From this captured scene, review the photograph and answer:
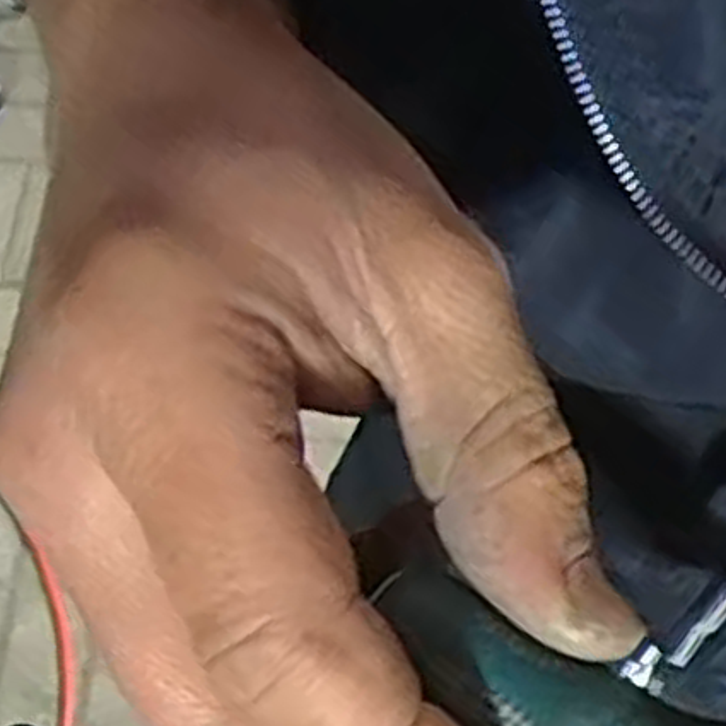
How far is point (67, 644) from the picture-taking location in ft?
3.880

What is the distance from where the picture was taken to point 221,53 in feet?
0.590

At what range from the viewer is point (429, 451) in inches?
6.22

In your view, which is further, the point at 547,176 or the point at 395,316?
the point at 547,176

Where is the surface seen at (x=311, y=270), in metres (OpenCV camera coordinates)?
(-0.007, -0.012, 0.152)

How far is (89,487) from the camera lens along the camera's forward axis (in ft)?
0.483

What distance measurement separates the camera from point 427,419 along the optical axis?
15.8 cm

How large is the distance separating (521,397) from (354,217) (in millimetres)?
33

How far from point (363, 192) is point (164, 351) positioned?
0.041 meters

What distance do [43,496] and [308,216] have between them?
5.0 cm

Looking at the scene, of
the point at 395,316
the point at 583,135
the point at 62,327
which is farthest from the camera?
the point at 583,135

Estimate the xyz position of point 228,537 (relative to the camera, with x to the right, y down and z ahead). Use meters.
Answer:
(-0.015, 0.020, 0.131)

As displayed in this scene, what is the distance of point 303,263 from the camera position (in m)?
0.151

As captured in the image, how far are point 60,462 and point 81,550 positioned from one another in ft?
0.040

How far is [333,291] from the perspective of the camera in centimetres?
15.5

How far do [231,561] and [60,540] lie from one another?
0.032 m

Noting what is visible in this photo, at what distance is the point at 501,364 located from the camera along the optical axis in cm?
16.0

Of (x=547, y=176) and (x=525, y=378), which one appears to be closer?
(x=525, y=378)

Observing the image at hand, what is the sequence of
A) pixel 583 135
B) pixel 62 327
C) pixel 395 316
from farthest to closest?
pixel 583 135 > pixel 395 316 > pixel 62 327

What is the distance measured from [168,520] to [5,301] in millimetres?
1349

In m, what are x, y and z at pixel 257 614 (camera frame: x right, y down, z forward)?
(-0.012, 0.028, 0.130)

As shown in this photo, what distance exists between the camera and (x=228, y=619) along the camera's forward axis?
0.131 m
